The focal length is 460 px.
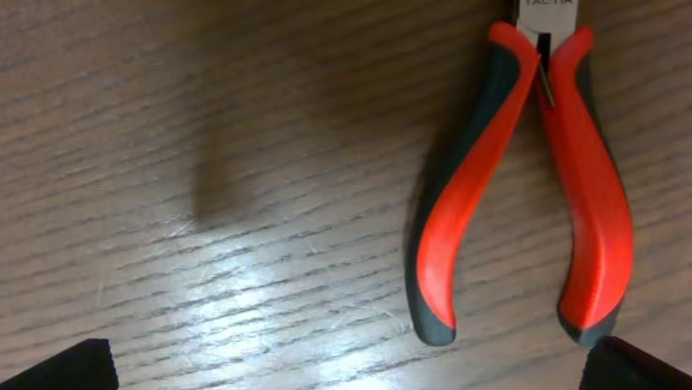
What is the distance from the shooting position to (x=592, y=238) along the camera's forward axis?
0.11 meters

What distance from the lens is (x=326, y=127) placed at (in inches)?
4.63

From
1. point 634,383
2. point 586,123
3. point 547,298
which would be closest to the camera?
point 634,383

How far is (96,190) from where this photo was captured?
12.2cm

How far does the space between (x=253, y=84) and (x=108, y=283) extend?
0.237ft

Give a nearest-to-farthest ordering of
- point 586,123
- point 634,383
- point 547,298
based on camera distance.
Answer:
1. point 634,383
2. point 586,123
3. point 547,298

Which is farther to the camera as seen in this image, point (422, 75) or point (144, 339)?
point (144, 339)

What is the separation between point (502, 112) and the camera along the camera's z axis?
10.5 cm

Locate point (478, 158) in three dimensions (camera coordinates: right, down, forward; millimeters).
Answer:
(30, -8, 108)

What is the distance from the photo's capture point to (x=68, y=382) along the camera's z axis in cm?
7.4

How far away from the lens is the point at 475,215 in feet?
0.41

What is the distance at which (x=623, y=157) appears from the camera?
120 millimetres

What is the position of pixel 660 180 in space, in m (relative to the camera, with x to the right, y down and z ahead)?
(0.081, -0.004, 0.121)

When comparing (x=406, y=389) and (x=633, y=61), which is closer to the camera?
(x=633, y=61)

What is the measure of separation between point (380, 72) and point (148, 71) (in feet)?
0.19

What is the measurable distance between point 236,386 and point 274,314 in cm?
2.9

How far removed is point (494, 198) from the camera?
123mm

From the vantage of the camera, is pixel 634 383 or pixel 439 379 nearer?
pixel 634 383

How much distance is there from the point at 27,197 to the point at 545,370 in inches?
6.21

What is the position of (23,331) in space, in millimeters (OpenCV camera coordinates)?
(-99, 42, 134)

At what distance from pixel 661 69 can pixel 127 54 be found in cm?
13.1

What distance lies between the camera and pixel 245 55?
0.11 m

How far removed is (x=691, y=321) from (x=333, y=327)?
0.10m
